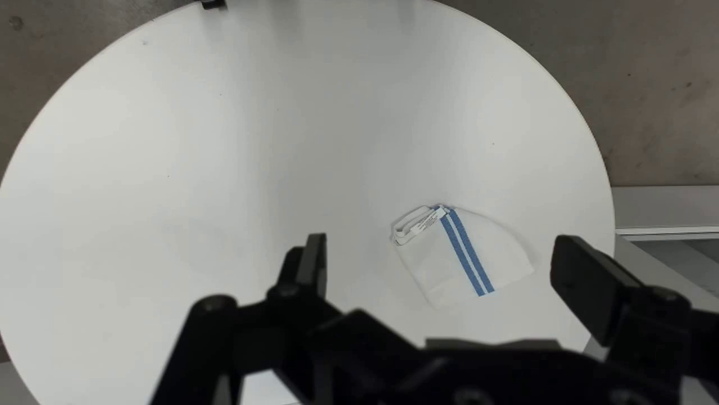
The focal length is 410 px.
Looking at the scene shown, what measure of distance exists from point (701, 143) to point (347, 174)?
1573 mm

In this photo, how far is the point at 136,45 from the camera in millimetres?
467

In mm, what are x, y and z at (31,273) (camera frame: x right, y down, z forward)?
(-442, 95, 555)

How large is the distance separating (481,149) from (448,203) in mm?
88

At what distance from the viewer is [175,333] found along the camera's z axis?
0.618 metres

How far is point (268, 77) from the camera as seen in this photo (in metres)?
0.494

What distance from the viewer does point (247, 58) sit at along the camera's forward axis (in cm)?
48.4

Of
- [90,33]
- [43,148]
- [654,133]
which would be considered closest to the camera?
[43,148]

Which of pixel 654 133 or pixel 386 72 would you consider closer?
pixel 386 72

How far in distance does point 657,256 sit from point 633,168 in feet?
1.380

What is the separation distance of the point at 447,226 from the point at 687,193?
4.229 ft

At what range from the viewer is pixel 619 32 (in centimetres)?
130.1

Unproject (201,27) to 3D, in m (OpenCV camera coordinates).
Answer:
(-0.179, -0.198, 0.466)

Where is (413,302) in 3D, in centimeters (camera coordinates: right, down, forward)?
(8.5, 15.6, 64.4)

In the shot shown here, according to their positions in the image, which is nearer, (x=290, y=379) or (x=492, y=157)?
(x=290, y=379)

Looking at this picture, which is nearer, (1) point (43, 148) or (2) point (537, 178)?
(1) point (43, 148)

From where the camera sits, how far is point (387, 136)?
53.7cm

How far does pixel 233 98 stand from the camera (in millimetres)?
499

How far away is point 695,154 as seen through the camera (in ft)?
4.931

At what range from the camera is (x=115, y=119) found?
49.4 cm

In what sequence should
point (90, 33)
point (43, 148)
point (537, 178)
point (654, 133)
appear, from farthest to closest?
1. point (654, 133)
2. point (90, 33)
3. point (537, 178)
4. point (43, 148)

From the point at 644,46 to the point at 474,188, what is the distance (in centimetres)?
117.0
